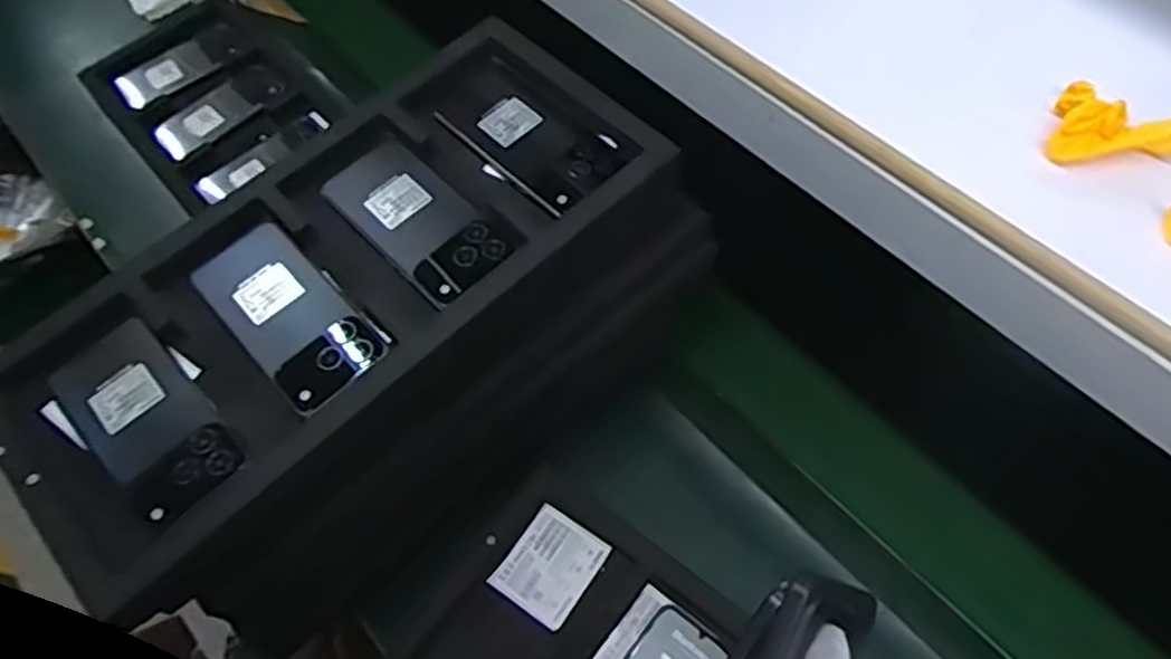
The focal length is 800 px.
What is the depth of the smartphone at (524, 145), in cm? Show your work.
Edges: (454, 87), (600, 184)
True span parallel to the image plane: about 13.7 cm
Apparent span = sqrt((600 - 454)^2 + (184 - 87)^2) = 175 px
Distance from the camera = focal length * true span / apparent span = 800 * 13.7 / 175 = 62.6 cm
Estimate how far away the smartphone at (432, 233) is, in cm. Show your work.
Edges: (359, 158), (482, 278)
True span parallel to the image plane: about 12.7 cm
Apparent span = sqrt((482 - 359)^2 + (278 - 158)^2) = 172 px
Distance from the camera = focal length * true span / apparent span = 800 * 12.7 / 172 = 59.1 cm
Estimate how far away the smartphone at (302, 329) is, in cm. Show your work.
Edges: (232, 243), (350, 383)
True span parallel to the image plane: about 12.7 cm
Apparent span = sqrt((350 - 232)^2 + (383 - 243)^2) = 183 px
Distance from the camera = focal length * true span / apparent span = 800 * 12.7 / 183 = 55.5 cm
